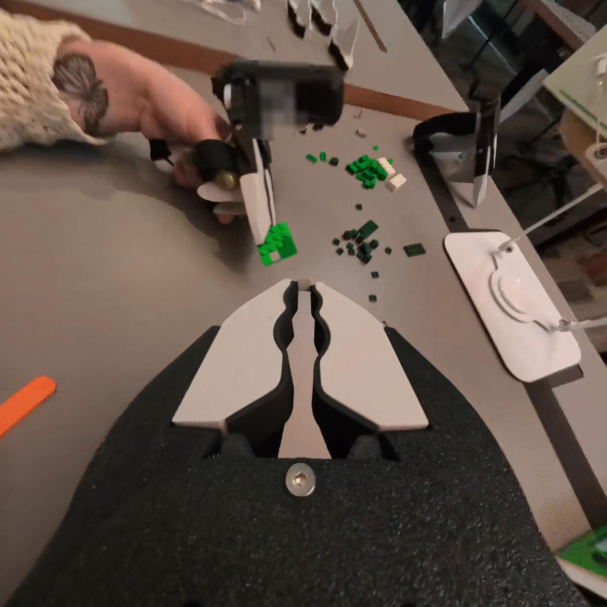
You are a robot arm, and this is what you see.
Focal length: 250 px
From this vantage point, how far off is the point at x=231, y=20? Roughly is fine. ~0.39 m.
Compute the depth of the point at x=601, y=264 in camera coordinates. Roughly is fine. ~1.73 m.
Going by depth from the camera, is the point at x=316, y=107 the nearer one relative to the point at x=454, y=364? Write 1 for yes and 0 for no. 1
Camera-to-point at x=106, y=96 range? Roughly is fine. ~0.21 m.
